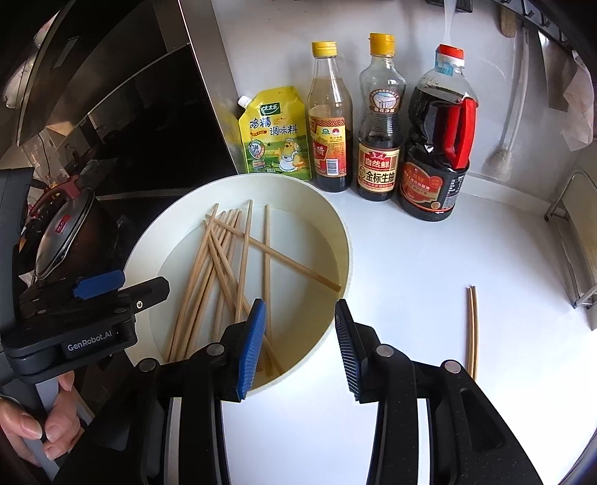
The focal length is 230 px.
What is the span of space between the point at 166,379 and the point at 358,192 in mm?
376

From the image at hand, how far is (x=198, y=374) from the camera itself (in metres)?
0.063

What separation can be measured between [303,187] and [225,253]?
0.136 meters

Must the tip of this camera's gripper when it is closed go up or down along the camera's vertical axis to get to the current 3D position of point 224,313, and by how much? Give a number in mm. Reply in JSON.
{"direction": "down", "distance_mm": 32}

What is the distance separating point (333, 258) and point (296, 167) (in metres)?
0.202

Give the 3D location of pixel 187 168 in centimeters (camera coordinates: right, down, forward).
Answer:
(-22.6, -17.3, 39.8)

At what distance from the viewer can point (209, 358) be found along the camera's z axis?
0.233 feet

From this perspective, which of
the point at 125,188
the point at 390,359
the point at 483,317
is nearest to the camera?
the point at 390,359

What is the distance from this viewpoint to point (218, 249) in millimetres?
295

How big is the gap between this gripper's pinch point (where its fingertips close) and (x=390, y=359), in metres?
0.066

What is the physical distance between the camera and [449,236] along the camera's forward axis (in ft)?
0.975

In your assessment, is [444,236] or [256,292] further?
[444,236]

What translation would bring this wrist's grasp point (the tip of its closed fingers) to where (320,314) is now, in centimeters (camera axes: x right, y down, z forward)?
(2.0, 2.7, 10.8)

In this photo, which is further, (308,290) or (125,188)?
(125,188)

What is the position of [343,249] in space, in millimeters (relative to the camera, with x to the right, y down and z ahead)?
(45, -6, 235)

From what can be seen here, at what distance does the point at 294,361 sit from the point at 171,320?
0.167 meters

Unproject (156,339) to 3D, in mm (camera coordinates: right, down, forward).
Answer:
(-185, 109, 240)

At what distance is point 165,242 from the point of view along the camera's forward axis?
310 millimetres

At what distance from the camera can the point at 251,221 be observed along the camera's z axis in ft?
1.086

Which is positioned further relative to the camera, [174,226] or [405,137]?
[174,226]

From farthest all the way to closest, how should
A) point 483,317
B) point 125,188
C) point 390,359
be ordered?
point 125,188 > point 483,317 > point 390,359

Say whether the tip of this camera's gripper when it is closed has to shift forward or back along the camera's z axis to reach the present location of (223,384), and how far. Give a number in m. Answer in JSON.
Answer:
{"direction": "back", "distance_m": 0.064}

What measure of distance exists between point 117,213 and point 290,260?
0.568 meters

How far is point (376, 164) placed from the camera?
11.66 inches

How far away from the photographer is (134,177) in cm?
46.0

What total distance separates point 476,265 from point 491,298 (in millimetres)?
56

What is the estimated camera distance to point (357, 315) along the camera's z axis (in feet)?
0.836
